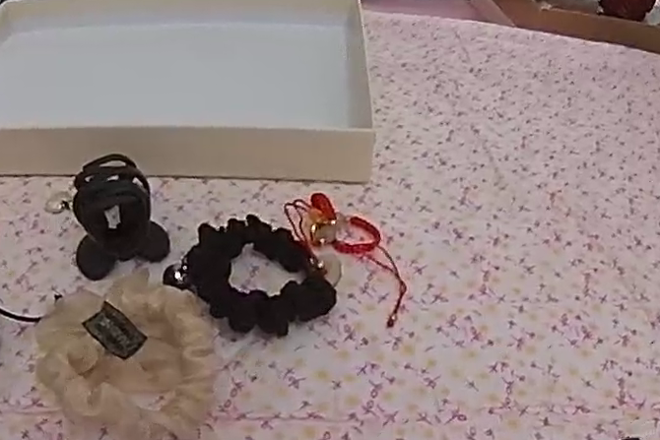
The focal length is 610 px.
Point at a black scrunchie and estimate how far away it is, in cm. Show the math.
Location: (206, 270)
Endpoints: (198, 236), (314, 319)
Apparent span = sqrt((314 - 198)^2 + (319 - 236)^2) = 143 px
Physical span: about 6.5 cm
Depth = focal length * physical span / apparent span = 610 * 6.5 / 143 = 27.7 cm
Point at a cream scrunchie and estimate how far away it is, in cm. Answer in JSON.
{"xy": [162, 390], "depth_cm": 22.3}
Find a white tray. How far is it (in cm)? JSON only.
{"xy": [200, 83], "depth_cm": 41.3}
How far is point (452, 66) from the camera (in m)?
0.466
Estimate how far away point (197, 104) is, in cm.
39.0
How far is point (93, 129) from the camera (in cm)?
30.5
